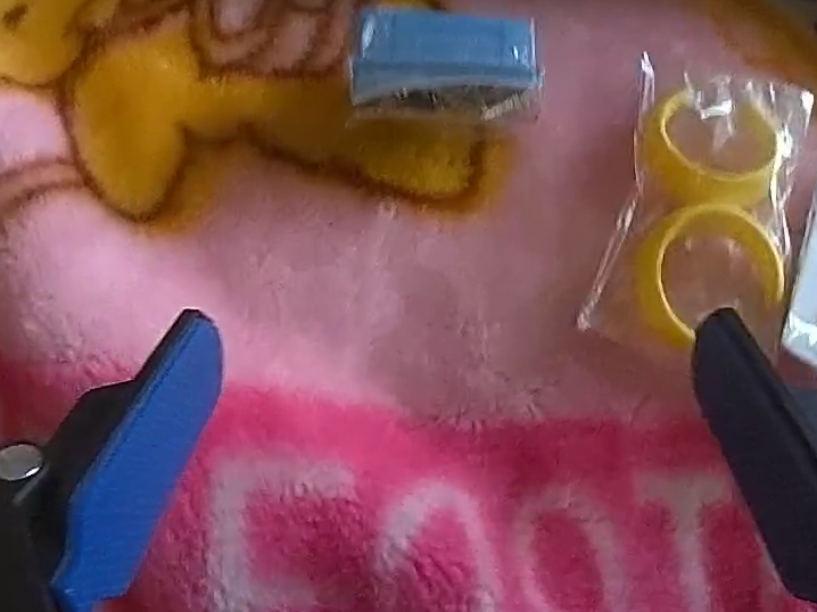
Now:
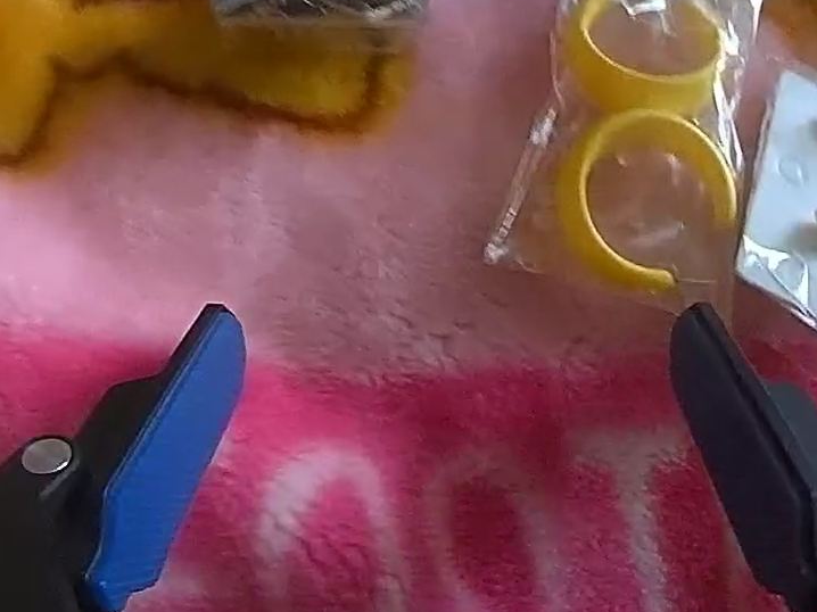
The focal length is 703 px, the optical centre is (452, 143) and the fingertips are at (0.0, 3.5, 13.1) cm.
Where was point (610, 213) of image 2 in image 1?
[678, 290]
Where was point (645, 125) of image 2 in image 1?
[711, 217]
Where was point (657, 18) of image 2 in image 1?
[723, 121]
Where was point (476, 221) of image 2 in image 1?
[566, 293]
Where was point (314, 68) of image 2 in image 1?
[426, 152]
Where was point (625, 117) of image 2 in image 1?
[695, 210]
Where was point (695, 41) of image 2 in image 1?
[756, 142]
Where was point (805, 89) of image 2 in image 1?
out of view
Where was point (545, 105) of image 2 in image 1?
[628, 196]
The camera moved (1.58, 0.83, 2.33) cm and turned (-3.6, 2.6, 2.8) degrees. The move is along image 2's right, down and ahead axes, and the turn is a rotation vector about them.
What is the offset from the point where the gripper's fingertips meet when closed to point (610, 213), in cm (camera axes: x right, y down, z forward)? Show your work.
Same point in image 1: (678, 290)
Lens distortion: too large to triangulate
Depth ≈ 13.3 cm
Right of the camera = (x − centre x) × depth ÷ focal length = (610 − 452) × 13.3 ÷ 703 = 3.0 cm
Down from the camera = (y − centre y) × depth ÷ focal length = (213 − 143) × 13.3 ÷ 703 = 1.3 cm
From the fingertips = (right, down, depth) − fingertips = (3.0, 1.3, 13.3) − (0.0, 3.5, 13.1) = (3.0, -2.2, 0.2) cm
Would closing now pinch that exact spot? no
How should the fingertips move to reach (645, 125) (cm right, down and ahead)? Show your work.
Same point in image 1: (711, 217)
Lens distortion: too large to triangulate
Depth ≈ 13.7 cm
Right of the camera = (x − centre x) × depth ÷ focal length = (645 − 452) × 13.7 ÷ 703 = 3.8 cm
Down from the camera = (y − centre y) × depth ÷ focal length = (125 − 143) × 13.7 ÷ 703 = -0.4 cm
From the fingertips = (right, down, depth) − fingertips = (3.8, -0.4, 13.7) − (0.0, 3.5, 13.1) = (3.8, -3.9, 0.6) cm
Would closing now pinch that exact spot? no
